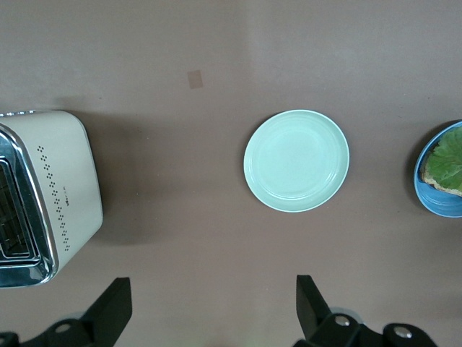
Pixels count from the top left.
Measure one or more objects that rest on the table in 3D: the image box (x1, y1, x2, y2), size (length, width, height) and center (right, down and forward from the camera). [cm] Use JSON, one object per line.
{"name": "mint green plate", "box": [244, 110, 349, 213], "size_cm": [19.5, 19.4, 1.5], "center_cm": [12.6, -2.1, 54.1]}

